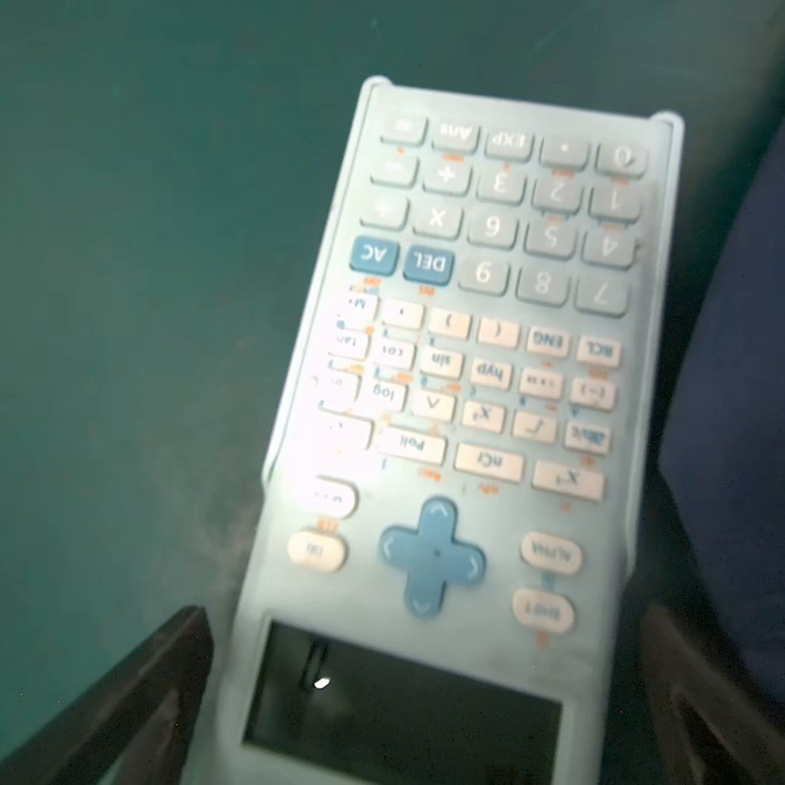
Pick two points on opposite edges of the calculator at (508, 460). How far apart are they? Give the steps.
Real size: about 8.2 cm
Opposite edges: (274, 421), (640, 483)
Size in the image = sqrt((640 - 274)^2 + (483 - 421)^2) = 371 px
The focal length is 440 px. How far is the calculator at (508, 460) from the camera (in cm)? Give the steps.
Distance = focal length * real size / size in the image = 440 * 8.2 / 371 = 9.7 cm
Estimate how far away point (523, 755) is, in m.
0.088
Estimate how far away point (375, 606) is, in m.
0.093
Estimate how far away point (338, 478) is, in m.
0.099
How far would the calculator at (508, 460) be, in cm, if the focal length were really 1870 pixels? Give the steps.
Distance = focal length * real size / size in the image = 1870 * 8.2 / 371 = 41.3 cm
